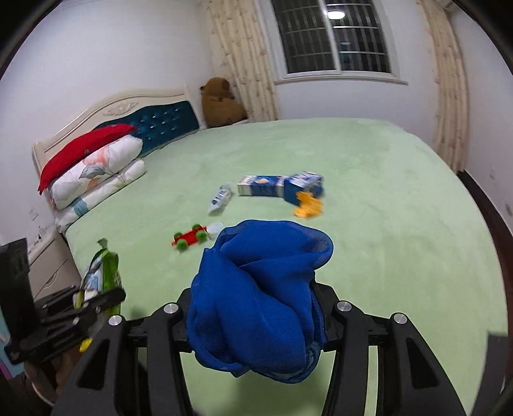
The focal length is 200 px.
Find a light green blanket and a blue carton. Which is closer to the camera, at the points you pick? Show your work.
Light green blanket: pixel (414, 246), depth: about 23.5 cm
Blue carton: pixel (305, 181), depth: about 37.7 cm
Depths: 23.5 < 37.7
Closer: light green blanket
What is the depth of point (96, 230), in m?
0.538
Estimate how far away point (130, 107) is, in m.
1.289
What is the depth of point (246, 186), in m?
0.459
